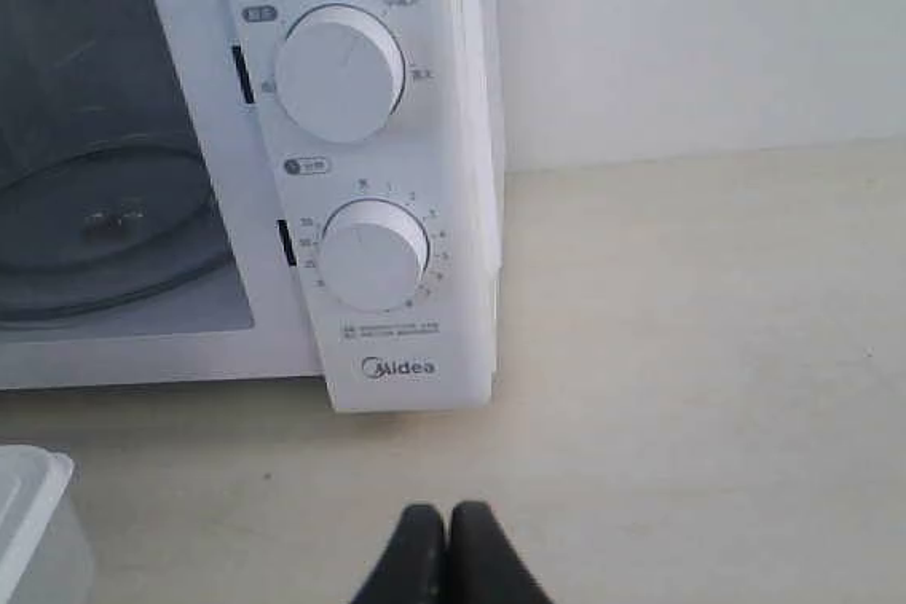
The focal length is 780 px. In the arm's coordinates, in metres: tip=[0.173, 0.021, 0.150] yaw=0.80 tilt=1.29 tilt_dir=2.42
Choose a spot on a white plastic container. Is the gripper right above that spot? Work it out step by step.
White plastic container: at (18, 564)
Going straight down, the gripper lands: below the image
Gap right in the image ≈ -0.170 m
Gap up in the image ≈ 0.106 m
Image right, in the arm's axes = (cos(yaw), sin(yaw)) = (cos(0.80), sin(0.80)) = (0.697, 0.717)
Image up, in the arm's axes = (-sin(yaw), cos(yaw)) = (-0.717, 0.697)
Move = gap right × image right + gap up × image up = -0.170 × (0.697, 0.717) + 0.106 × (-0.717, 0.697) = (-0.194, -0.048) m
Goal = tip + move = (0.173, 0.021) + (-0.194, -0.048) = (-0.021, -0.027) m
Distance to move = √((-0.194)² + (-0.048)²) = 0.200 m
Lined up (within 0.02 m)? 0.200 ≥ 0.02, so no
